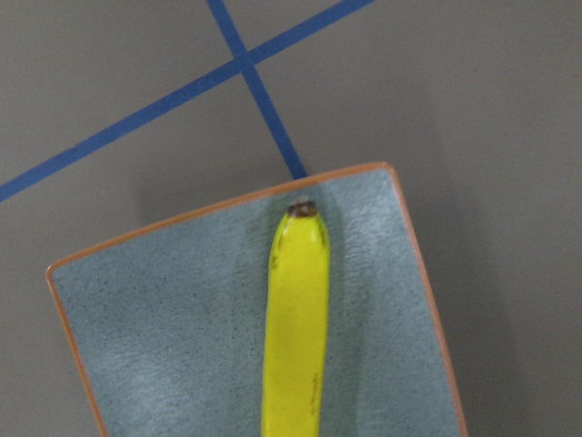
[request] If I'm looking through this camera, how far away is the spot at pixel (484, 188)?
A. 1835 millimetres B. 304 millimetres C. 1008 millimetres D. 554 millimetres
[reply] B. 304 millimetres
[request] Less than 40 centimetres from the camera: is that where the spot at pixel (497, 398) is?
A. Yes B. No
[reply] A. Yes
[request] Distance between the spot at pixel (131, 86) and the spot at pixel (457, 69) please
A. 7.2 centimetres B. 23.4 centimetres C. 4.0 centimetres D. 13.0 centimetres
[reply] B. 23.4 centimetres
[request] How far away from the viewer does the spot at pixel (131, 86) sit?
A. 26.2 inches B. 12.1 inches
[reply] B. 12.1 inches
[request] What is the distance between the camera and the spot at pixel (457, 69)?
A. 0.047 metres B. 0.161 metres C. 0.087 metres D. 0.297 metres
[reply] D. 0.297 metres
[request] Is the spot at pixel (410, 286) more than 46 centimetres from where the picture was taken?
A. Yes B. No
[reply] B. No
